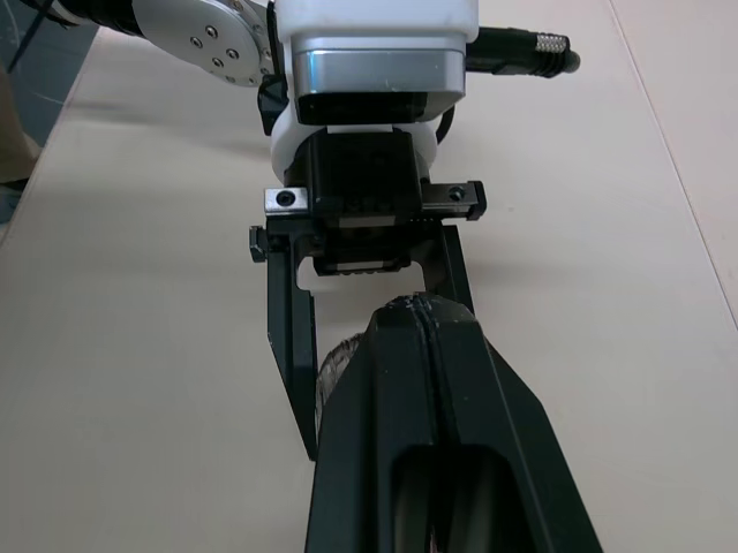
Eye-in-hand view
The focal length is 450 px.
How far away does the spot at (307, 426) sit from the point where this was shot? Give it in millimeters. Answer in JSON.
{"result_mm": 132}
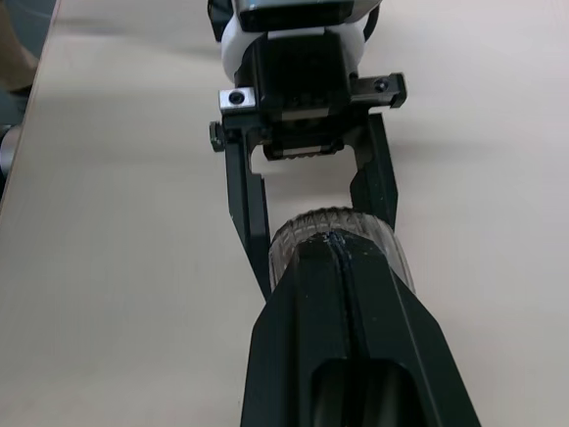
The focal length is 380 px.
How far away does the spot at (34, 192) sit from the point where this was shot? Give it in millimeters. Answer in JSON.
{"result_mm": 236}
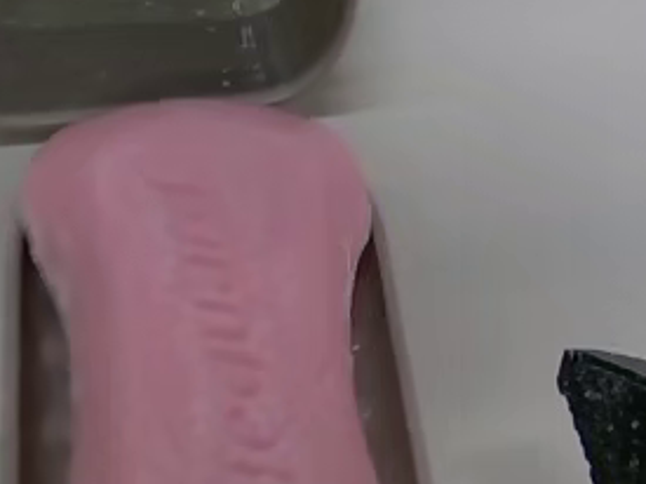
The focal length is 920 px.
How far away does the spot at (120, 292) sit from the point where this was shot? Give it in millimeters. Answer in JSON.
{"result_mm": 107}
